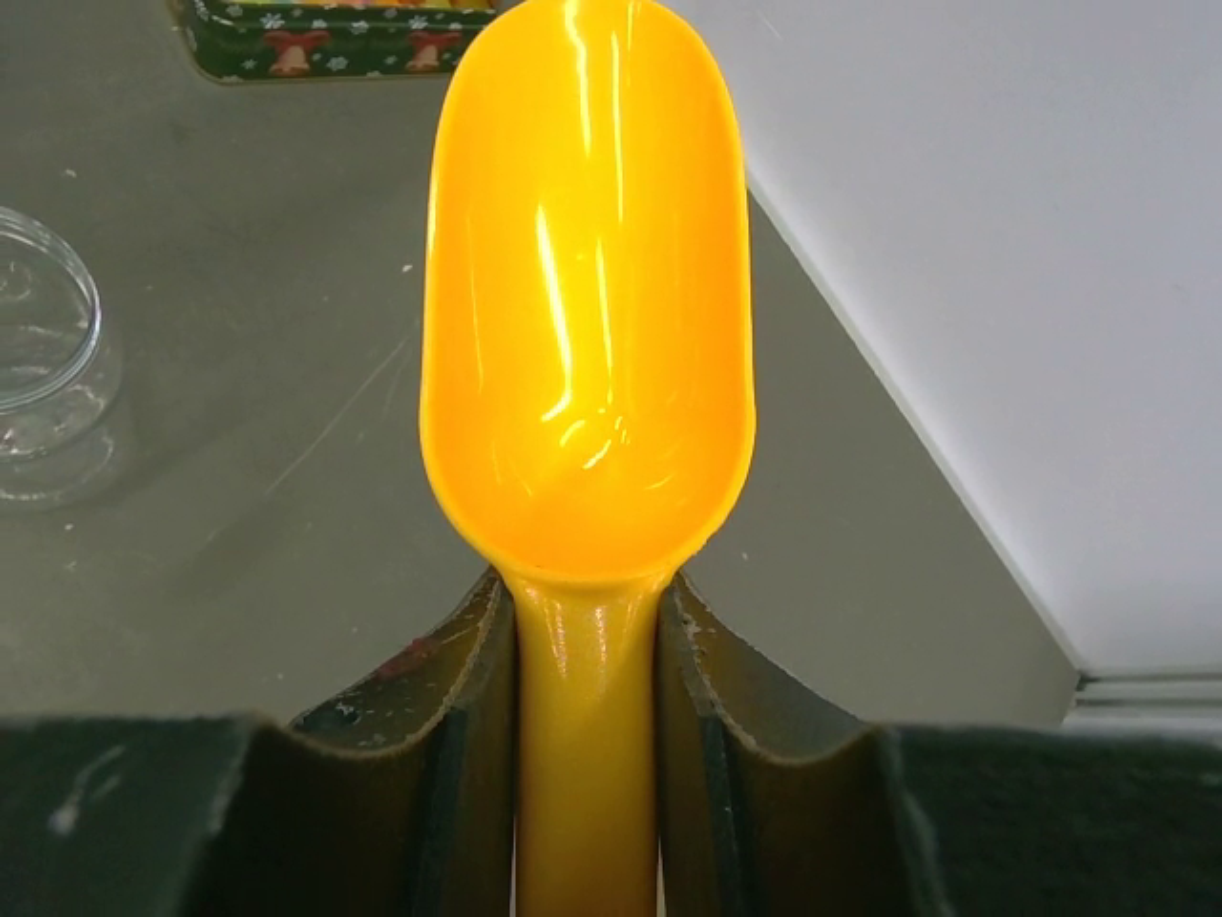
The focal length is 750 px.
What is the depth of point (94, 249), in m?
0.346
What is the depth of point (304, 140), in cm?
41.5
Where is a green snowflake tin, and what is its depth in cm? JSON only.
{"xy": [239, 42], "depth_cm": 38.2}
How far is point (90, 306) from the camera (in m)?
0.339
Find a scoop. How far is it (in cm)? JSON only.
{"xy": [587, 402], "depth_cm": 13.9}
